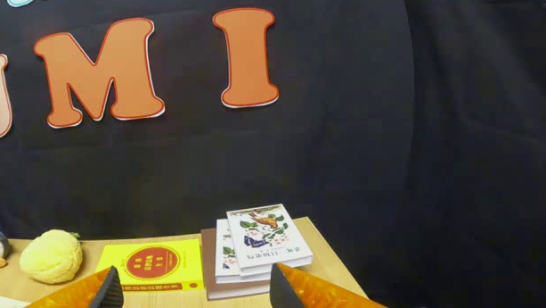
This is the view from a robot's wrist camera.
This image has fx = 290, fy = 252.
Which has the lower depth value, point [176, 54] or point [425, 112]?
point [176, 54]
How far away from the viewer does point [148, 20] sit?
65.8 cm
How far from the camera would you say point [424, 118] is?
89.4 cm
